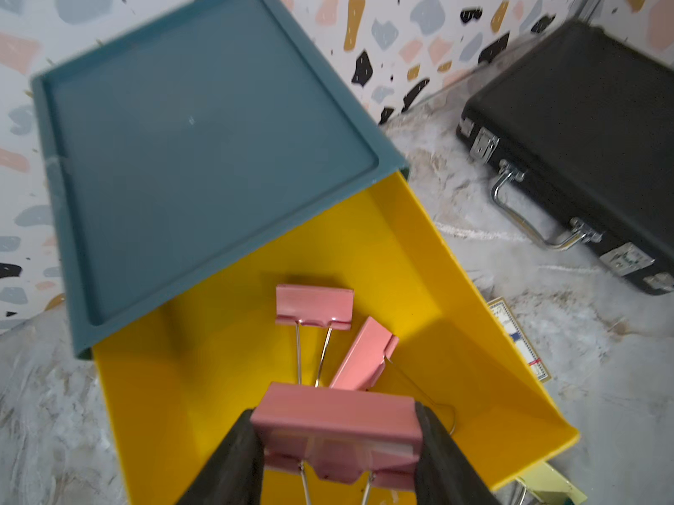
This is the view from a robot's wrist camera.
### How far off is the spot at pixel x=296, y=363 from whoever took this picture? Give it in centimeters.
18.8 cm

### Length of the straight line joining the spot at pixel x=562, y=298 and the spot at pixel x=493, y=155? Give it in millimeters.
181 mm

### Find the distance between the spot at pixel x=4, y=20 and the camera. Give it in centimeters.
19.9 cm

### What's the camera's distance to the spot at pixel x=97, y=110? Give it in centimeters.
19.5 cm

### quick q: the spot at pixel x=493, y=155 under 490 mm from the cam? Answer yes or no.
yes

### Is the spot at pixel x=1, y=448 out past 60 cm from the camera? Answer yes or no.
no

